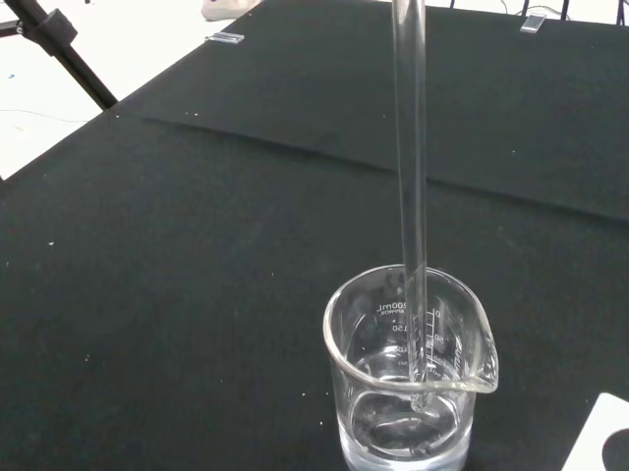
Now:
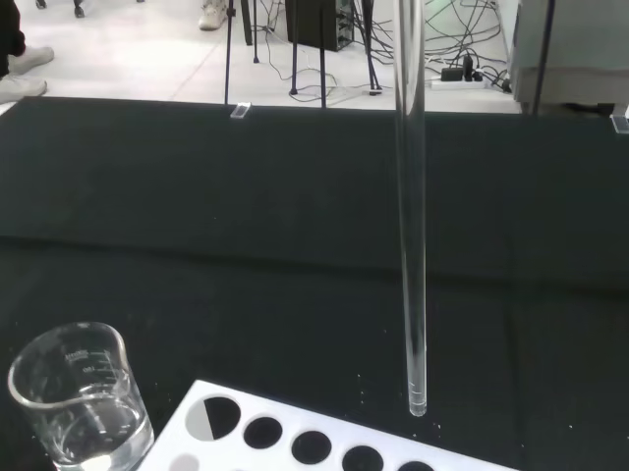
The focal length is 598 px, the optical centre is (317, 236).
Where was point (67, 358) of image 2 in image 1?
[380, 309]
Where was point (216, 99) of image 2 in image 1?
hidden
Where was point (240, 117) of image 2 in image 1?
[533, 30]
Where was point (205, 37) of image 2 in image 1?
out of view
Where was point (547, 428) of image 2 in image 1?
out of view
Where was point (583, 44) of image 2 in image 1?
out of view
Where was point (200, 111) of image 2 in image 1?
[481, 21]
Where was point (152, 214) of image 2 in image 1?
[431, 137]
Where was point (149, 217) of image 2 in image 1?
[428, 140]
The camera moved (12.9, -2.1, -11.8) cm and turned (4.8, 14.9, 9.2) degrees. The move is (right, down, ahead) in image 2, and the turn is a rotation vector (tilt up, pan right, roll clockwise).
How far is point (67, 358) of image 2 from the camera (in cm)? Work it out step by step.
Same point in image 1: (380, 309)
Lens distortion: small
Corrected for the turn = (380, 309) rotated by (-4.8, -14.9, -9.2) degrees = (239, 362)
Shift in x = 239 - 67 = 172 px
Pixels from centre = 239 - 317 = -78 px
Depth = (focal length · move right - pixels from centre · move ahead) / shift = (598 · 12.9 - (-78) · (-11.8)) / 172 = (7714.2 - 920.4) / 172 = 6793.8 / 172 = 39.5 cm
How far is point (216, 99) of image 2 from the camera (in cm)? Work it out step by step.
Same point in image 1: hidden, so can't triangulate
Depth by eye ≈ 254.4 cm
